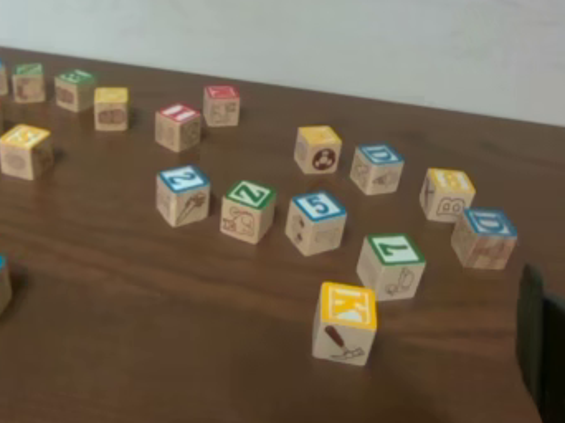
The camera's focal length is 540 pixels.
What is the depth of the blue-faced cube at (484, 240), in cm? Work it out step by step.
Actual size ≈ 4.2 cm
Edge pixels: (484, 209), (484, 268)
Apparent size = 268 − 209 = 59 px
Distance from the camera = focal length × actual size / apparent size = 540 × 4.2 / 59 = 38.4 cm
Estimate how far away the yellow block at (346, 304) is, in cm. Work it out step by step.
Actual size ≈ 2.9 cm
Edge pixels: (321, 301), (373, 309)
Apparent size = √((373 − 321)² + (309 − 301)²) = 53 px
Distance from the camera = focal length × actual size / apparent size = 540 × 2.9 / 53 = 29.5 cm
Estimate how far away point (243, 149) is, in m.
0.493
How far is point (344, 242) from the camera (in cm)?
39.1
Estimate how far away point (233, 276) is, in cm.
35.1
